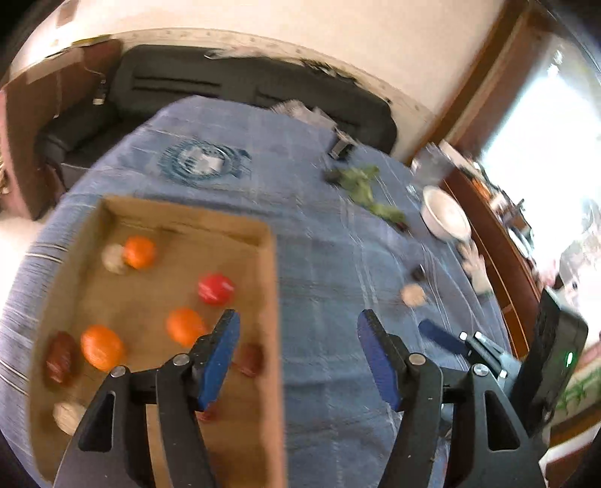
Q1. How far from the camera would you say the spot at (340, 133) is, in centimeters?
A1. 48.3 centimeters

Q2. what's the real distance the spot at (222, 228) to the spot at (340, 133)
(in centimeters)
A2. 39.5 centimeters

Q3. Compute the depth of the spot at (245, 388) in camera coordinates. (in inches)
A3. 6.6 inches

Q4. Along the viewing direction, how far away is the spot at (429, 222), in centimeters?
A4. 45.0 centimeters

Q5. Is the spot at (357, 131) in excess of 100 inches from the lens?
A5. no

